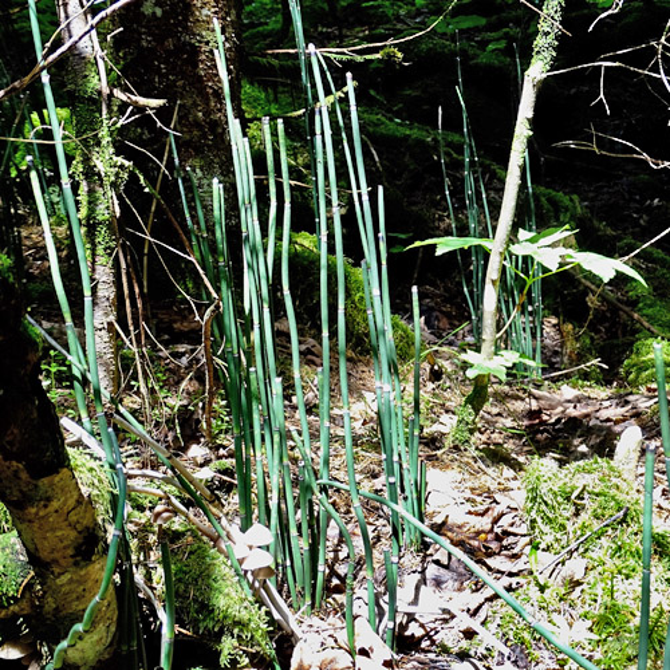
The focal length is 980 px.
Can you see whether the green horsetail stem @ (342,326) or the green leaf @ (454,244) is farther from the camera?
The green leaf
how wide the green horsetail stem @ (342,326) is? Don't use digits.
One centimetre
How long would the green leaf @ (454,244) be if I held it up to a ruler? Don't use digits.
Twelve centimetres
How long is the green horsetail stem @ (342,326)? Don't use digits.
Seventy-three centimetres
